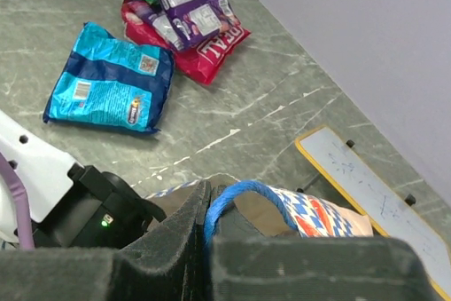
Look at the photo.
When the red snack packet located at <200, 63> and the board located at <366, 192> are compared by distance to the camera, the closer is the board.
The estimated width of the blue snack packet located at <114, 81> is 17 cm.
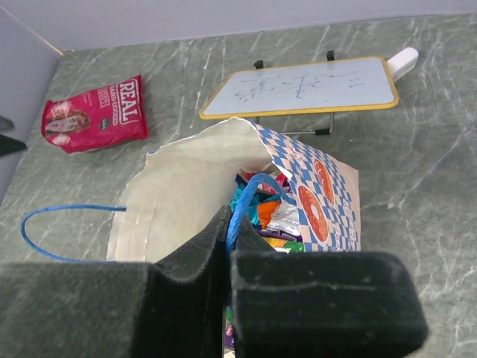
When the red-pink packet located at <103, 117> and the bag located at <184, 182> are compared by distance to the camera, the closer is the bag.
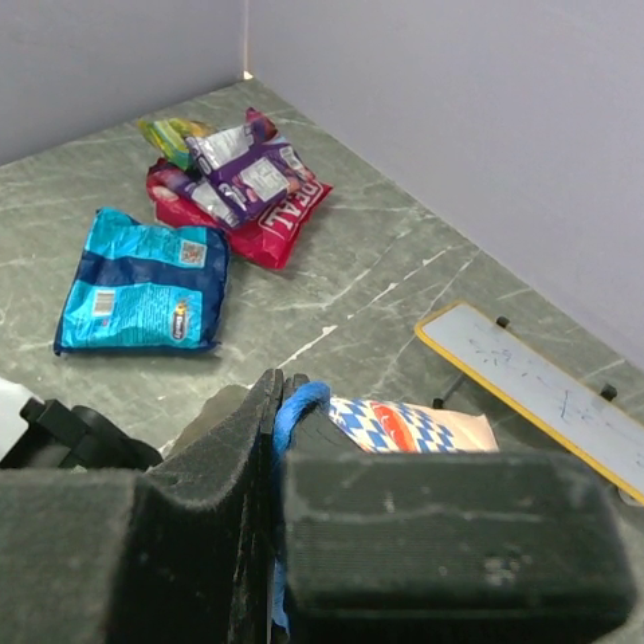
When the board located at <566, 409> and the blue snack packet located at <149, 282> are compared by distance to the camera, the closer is the board.
